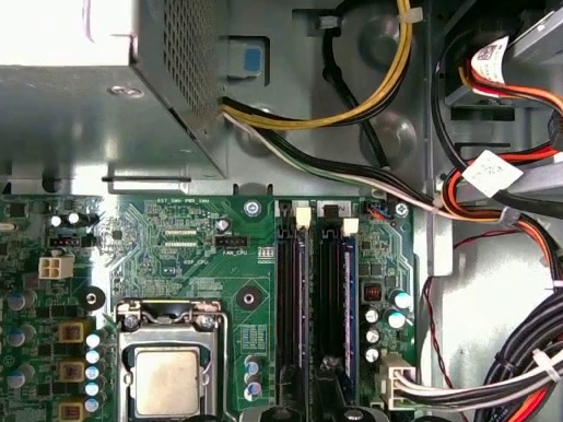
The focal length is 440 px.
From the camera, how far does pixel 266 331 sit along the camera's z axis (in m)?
0.209

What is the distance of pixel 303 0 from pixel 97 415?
0.232 meters

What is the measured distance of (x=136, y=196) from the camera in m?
0.210

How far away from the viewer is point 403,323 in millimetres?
204

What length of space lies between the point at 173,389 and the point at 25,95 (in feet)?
0.511

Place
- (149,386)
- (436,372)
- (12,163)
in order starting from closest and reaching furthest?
(12,163) → (149,386) → (436,372)

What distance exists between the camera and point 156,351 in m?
0.201

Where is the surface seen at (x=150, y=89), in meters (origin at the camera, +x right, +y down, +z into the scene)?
(-0.025, -0.023, 0.082)

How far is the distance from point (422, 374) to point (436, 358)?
12mm

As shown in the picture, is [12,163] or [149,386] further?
[149,386]

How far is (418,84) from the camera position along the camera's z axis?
22.8 centimetres

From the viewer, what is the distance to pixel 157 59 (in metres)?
0.085

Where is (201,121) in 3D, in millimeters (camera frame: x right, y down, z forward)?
(-26, -29, 140)

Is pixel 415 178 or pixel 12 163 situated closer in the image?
pixel 12 163

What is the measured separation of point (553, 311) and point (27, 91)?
179 millimetres

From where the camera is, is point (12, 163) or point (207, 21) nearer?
point (207, 21)

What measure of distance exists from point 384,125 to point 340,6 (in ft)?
0.217

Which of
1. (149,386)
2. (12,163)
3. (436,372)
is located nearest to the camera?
(12,163)

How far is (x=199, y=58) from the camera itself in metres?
0.138

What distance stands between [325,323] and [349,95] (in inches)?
4.50

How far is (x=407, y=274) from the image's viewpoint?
0.212 m

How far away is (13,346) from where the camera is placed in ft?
0.664

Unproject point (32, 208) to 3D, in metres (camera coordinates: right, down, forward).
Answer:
(-0.120, -0.001, 0.208)
